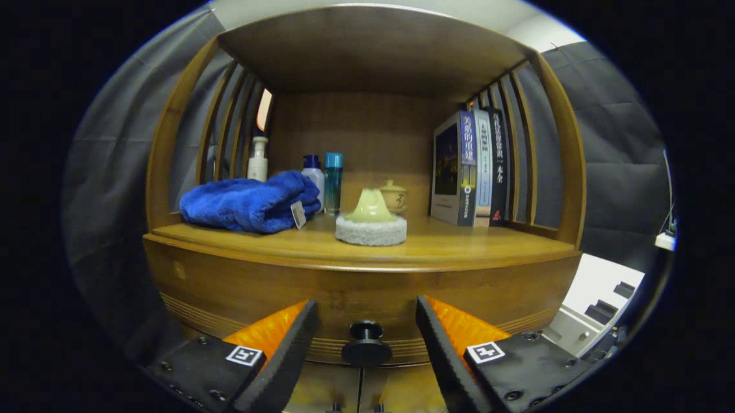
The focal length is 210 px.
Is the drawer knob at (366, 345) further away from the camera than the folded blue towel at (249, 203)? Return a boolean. false
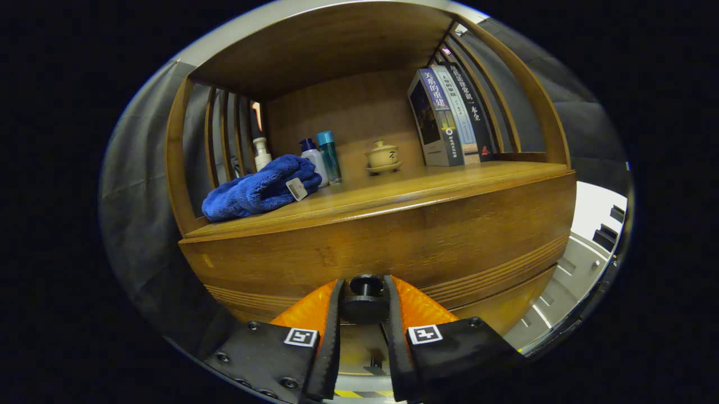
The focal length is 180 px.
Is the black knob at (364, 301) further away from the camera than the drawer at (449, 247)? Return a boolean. false
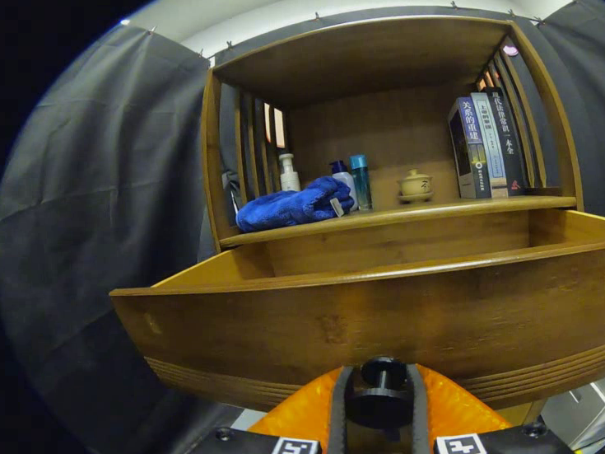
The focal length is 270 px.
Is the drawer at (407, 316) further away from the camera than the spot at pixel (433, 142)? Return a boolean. false
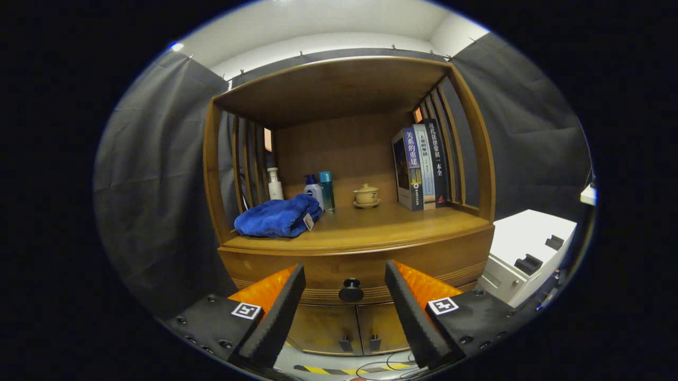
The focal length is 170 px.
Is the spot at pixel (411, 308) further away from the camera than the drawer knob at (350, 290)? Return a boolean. false
